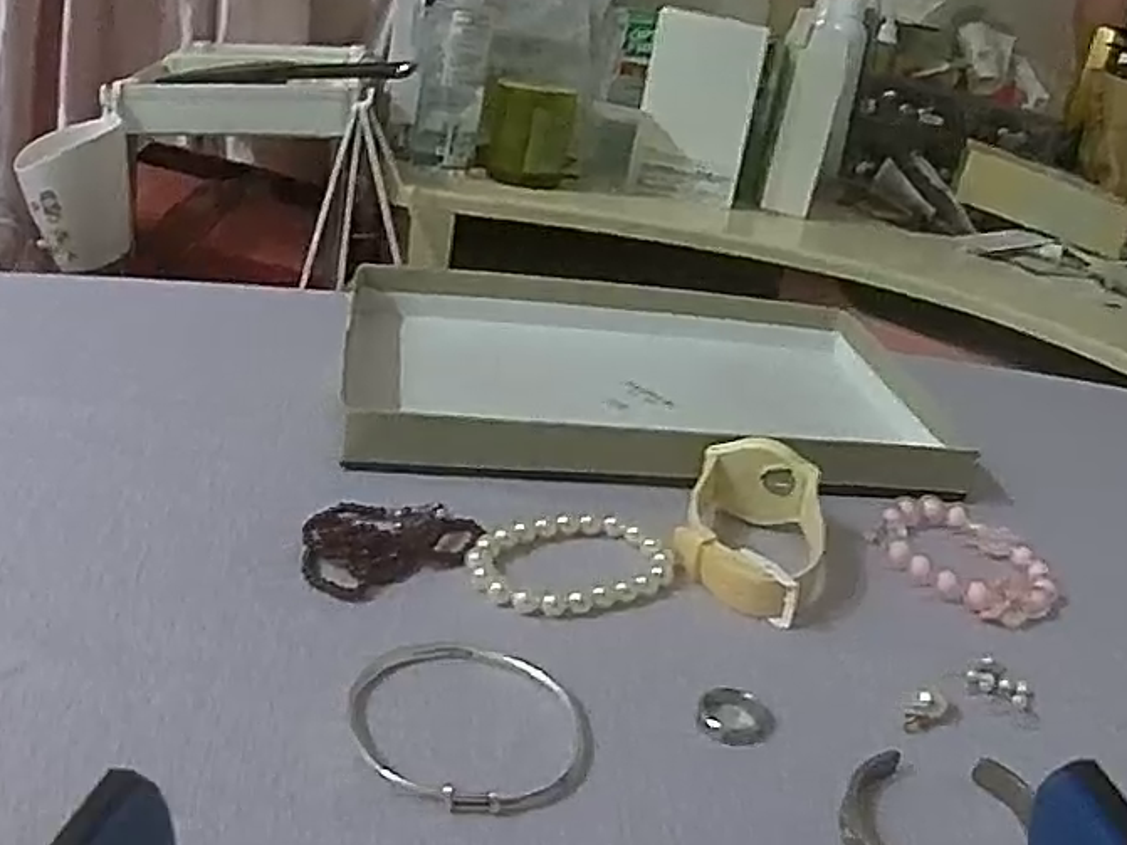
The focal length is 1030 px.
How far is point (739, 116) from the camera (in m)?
0.959
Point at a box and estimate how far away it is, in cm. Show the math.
Pixel: (466, 372)
Opposite edges: (342, 365), (924, 399)
Apparent size = √((924 − 342)² + (399 − 365)²) = 583 px
Actual size ≈ 30.9 cm
Depth = focal length × actual size ÷ apparent size = 1030 × 30.9 ÷ 583 = 54.6 cm
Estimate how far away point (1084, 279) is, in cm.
107.4
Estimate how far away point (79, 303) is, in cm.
52.8
